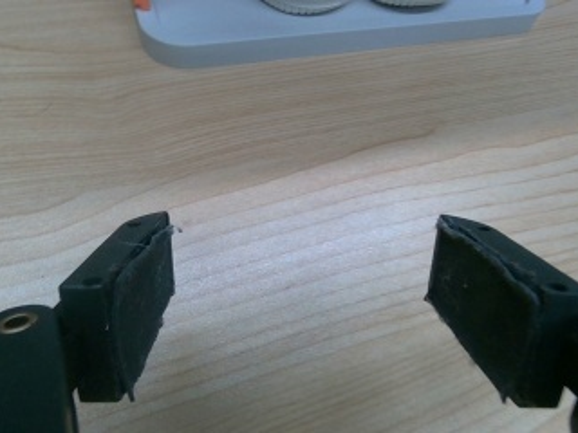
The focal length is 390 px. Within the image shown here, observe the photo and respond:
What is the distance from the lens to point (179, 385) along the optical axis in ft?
0.371

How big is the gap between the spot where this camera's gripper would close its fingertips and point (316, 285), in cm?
3.0

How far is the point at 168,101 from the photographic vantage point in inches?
6.72

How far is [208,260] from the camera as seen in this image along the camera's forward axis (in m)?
0.135

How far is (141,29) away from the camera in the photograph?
177 mm

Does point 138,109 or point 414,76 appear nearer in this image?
point 138,109

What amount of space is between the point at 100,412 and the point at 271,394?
1.92 inches

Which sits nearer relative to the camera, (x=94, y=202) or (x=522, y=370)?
(x=522, y=370)

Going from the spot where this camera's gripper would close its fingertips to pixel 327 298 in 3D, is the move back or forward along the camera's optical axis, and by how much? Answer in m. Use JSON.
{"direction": "forward", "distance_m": 0.022}

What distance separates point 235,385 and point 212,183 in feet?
0.245

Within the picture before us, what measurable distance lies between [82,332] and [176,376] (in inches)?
2.20

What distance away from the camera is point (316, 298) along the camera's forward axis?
13.5 centimetres

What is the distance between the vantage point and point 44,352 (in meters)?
0.055

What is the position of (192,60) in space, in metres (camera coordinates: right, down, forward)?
(-0.045, -0.073, 0.180)

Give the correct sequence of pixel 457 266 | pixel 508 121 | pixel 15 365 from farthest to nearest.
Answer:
pixel 508 121 > pixel 457 266 > pixel 15 365

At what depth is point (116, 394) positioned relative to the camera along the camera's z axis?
0.069 m

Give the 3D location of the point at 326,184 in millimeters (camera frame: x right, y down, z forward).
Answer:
(15, -13, 161)

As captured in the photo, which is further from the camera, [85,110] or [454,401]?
[85,110]

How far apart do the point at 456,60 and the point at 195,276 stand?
0.186 m

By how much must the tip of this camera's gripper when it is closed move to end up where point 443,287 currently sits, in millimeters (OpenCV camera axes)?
(35, 10, -17)

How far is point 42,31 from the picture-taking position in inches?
7.14

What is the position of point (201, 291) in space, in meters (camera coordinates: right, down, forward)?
(-0.029, 0.025, 0.129)

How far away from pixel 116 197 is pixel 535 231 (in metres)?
0.167

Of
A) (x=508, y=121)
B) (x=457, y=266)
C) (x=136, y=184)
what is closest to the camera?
(x=457, y=266)

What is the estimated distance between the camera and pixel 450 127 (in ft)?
0.628

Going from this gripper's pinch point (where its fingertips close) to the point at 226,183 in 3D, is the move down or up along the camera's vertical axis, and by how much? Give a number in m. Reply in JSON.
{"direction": "up", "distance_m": 0.021}

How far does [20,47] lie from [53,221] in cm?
9.9
